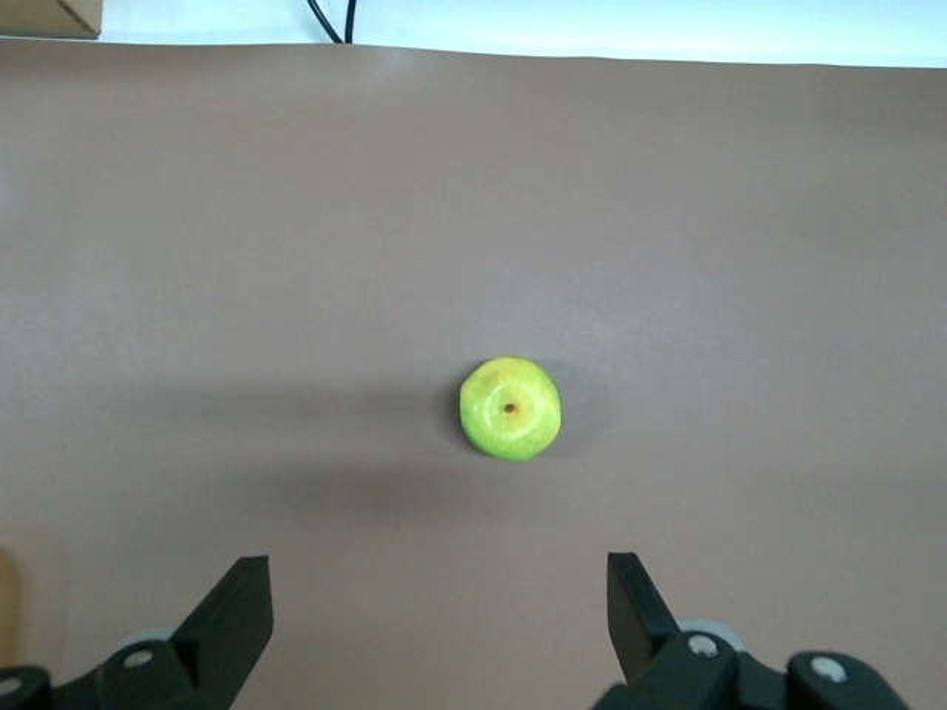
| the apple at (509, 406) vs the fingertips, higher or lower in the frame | Higher. |
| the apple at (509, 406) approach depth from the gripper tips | 0.258 m. |
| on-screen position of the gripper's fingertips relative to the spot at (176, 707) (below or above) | Above. |
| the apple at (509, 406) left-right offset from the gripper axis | 0.037 m right. |
